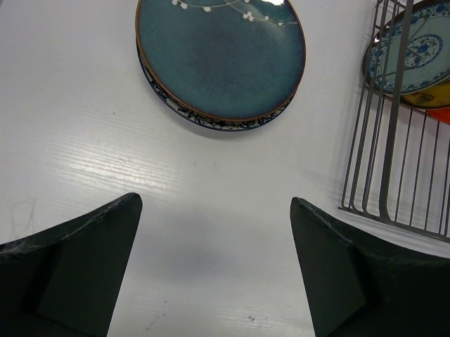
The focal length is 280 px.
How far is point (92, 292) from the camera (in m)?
0.099
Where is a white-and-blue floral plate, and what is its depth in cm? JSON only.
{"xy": [411, 53], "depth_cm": 39.9}
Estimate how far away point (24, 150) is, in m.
0.305
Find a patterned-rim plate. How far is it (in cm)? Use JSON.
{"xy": [211, 123], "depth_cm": 32.5}
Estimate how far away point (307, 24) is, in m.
0.426
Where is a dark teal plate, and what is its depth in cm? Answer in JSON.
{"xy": [219, 56], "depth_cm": 34.6}
